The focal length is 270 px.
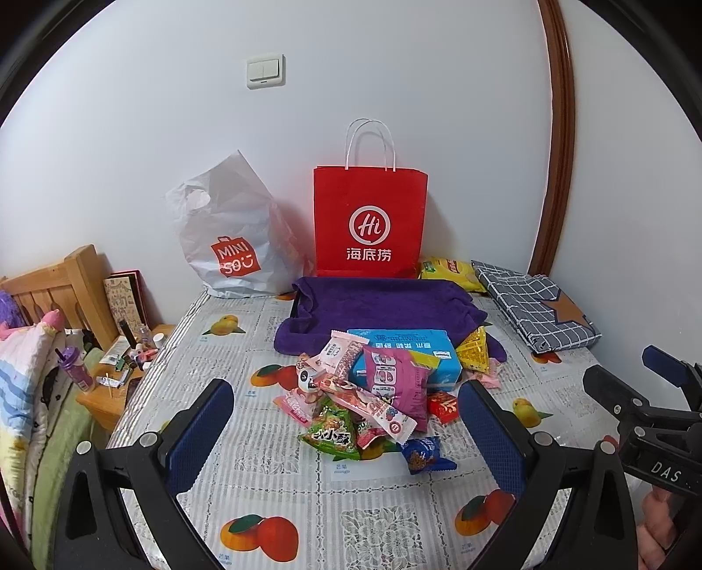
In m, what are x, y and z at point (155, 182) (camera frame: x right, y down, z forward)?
(-0.509, -0.327, 0.534)

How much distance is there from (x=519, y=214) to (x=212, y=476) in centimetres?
89.7

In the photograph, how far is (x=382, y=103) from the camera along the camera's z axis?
1.595 feet

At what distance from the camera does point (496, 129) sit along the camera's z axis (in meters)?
0.509

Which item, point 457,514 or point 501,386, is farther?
point 501,386

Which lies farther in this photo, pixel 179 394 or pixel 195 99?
pixel 195 99

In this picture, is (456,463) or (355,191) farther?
(355,191)

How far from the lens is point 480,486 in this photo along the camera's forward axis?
0.230 metres

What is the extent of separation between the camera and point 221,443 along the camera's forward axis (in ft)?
0.911

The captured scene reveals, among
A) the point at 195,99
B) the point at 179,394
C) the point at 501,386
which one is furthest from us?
the point at 195,99

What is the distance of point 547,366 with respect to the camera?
38.6cm

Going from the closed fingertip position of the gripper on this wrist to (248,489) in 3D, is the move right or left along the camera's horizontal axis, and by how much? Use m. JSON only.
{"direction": "left", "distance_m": 0.107}

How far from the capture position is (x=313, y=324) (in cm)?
49.5

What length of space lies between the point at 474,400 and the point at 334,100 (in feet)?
2.081

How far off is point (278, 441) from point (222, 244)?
392mm

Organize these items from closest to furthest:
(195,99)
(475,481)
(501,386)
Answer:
(475,481)
(501,386)
(195,99)

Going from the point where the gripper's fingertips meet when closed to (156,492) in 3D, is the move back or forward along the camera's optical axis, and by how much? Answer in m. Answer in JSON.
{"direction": "back", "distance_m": 0.088}

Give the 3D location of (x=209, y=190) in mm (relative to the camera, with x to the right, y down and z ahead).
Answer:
(-234, -198, 392)

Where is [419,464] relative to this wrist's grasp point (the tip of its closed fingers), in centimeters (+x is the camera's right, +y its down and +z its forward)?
(7.9, 13.7, 11.8)

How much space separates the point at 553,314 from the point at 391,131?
0.579 m

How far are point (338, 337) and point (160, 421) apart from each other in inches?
11.26

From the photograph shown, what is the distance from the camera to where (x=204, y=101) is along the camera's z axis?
44.0cm

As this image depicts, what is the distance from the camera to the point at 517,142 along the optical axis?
1.718 feet

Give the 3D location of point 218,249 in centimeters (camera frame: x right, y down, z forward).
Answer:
(-26.4, -11.6, 50.9)

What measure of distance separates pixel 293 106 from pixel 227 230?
0.323m

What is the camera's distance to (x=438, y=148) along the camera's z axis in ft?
1.799

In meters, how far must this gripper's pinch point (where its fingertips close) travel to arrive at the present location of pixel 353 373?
0.207
